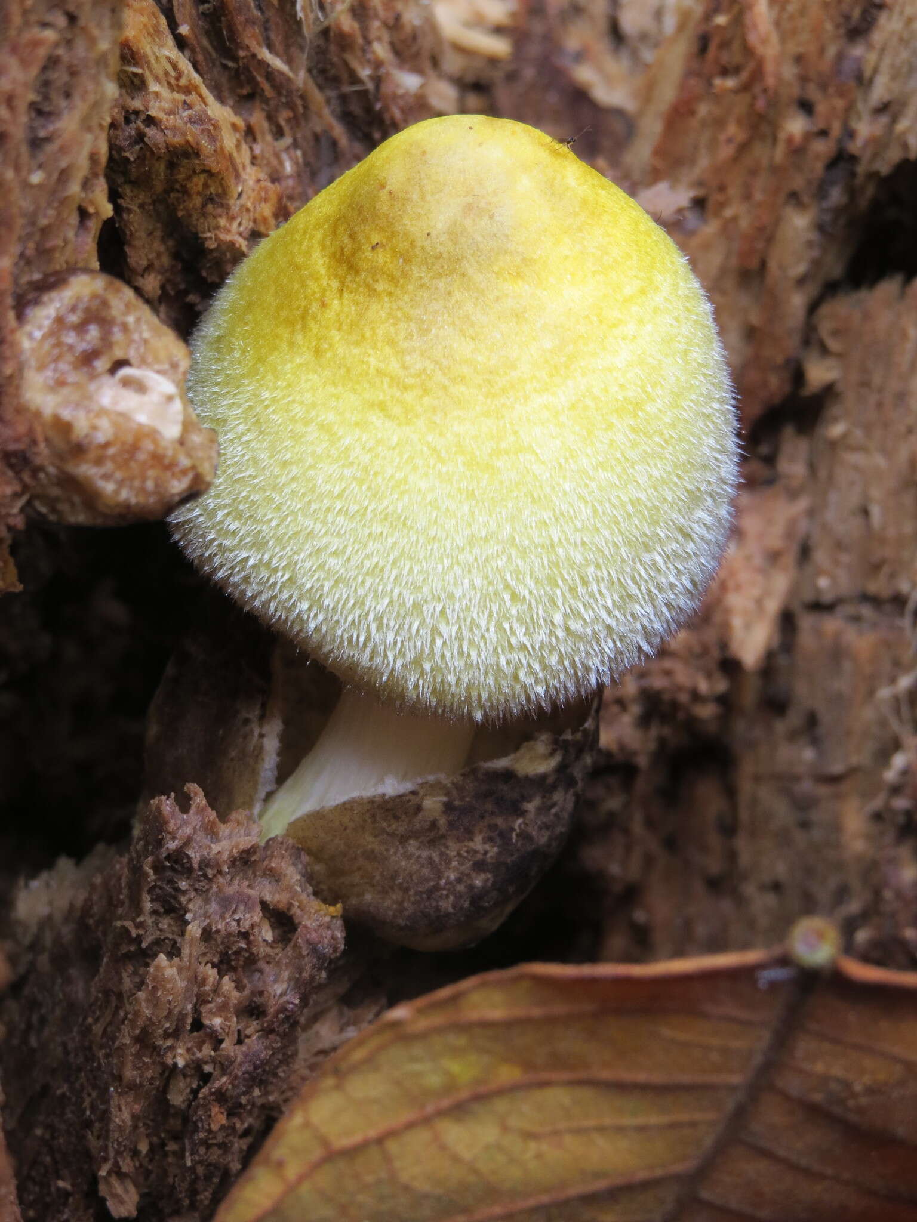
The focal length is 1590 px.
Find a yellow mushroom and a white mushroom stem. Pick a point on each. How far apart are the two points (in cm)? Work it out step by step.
Yellow mushroom: pixel (460, 443), depth ~ 8.2 cm
White mushroom stem: pixel (366, 759), depth ~ 9.7 cm
Difference in the image plane ~ 1.9 cm
Depth difference = 9.7 - 8.2 = 1.5 cm
Straight-line distance = sqrt(difference in the image plane**2 + depth difference**2) = sqrt(1.9**2 + 1.5**2) = 2.4 cm
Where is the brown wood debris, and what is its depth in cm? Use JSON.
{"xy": [108, 403], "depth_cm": 7.9}
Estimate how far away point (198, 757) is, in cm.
9.9
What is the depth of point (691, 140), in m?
0.12
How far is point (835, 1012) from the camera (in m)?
0.08
